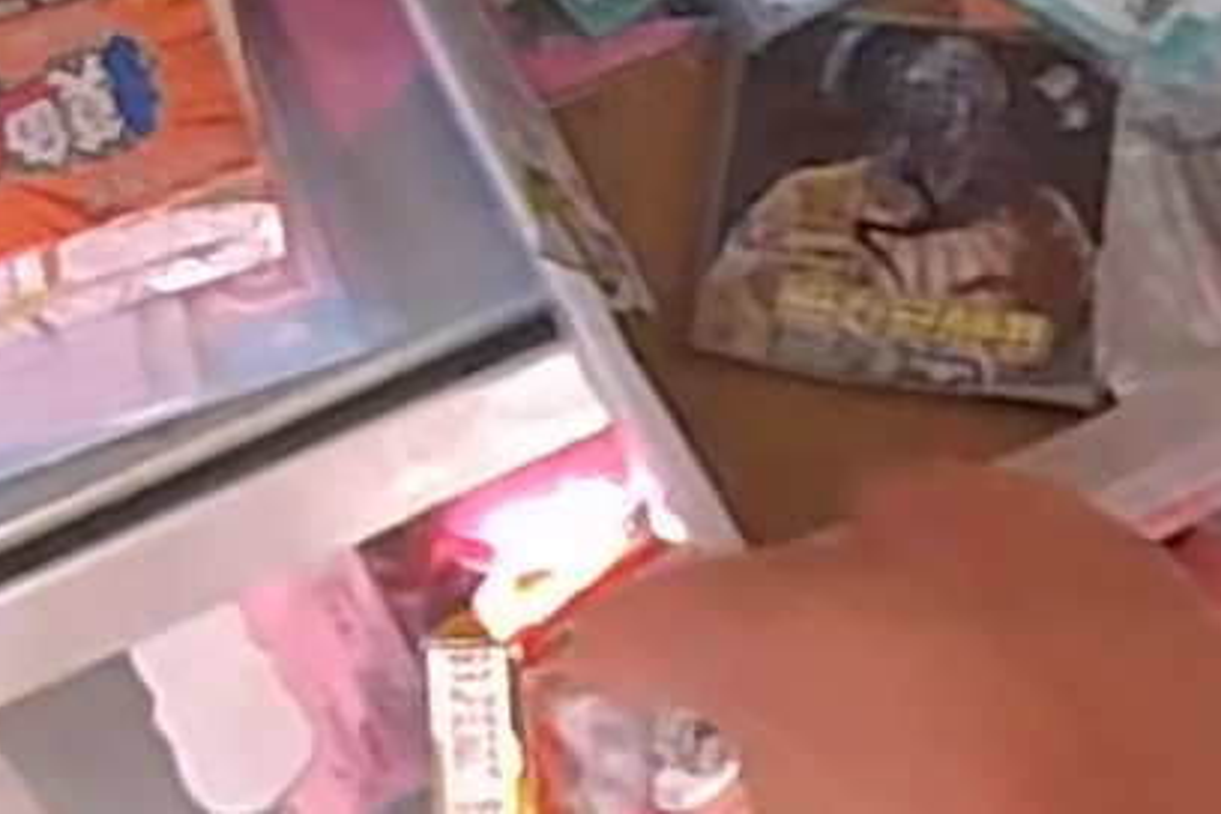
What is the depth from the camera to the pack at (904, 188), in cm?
47.9
